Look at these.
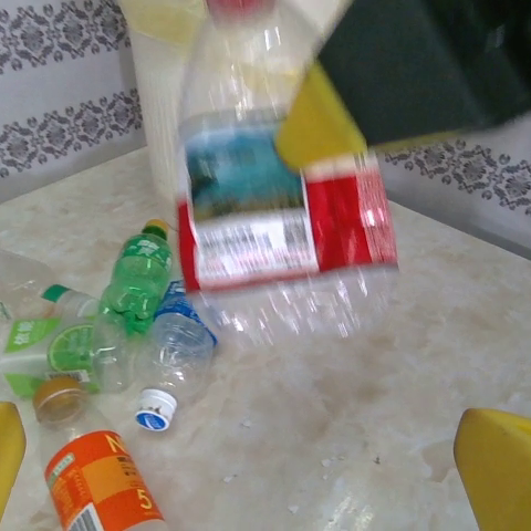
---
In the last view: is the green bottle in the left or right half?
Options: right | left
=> left
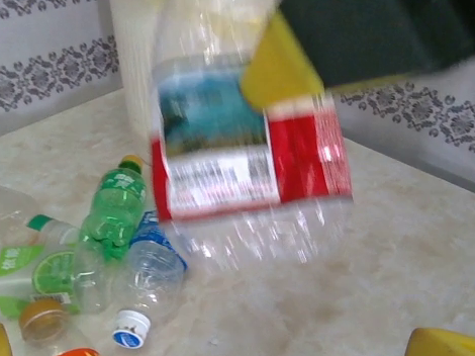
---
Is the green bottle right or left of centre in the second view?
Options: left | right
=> left
